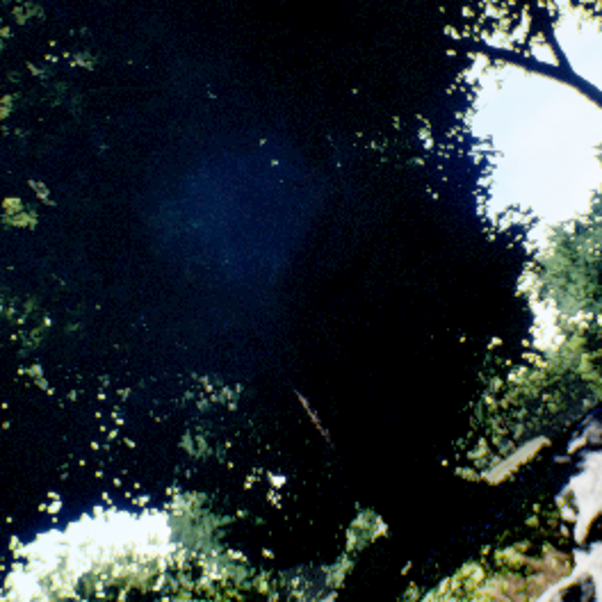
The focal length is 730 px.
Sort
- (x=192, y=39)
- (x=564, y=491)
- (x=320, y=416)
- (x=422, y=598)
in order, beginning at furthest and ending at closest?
(x=320, y=416) → (x=192, y=39) → (x=422, y=598) → (x=564, y=491)

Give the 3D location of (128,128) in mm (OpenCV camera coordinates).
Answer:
(-6358, -6489, 26400)

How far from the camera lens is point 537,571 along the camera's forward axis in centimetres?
1211

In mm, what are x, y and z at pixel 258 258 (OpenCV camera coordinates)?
(-2036, -2282, 35388)

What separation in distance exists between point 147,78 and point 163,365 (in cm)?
975

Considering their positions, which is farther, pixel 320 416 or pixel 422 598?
pixel 320 416

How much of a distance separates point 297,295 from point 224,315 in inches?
129

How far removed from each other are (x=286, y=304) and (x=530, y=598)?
18.8 m

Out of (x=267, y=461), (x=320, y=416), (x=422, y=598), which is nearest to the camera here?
(x=422, y=598)

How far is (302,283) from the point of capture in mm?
29714

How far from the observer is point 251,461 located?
4092cm

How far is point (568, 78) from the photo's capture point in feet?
70.8

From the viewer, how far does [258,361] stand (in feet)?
115

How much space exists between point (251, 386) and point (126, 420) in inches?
225

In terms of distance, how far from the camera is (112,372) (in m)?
24.6

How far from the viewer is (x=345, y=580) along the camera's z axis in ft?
68.2

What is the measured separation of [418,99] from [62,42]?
12.4m

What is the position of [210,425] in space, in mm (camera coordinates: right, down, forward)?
(-4340, 5667, 36762)

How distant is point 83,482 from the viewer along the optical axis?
2784 centimetres

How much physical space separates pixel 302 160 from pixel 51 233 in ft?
44.2

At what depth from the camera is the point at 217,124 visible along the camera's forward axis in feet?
81.6

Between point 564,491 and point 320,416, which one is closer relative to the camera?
point 564,491

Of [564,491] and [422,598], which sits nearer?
[564,491]
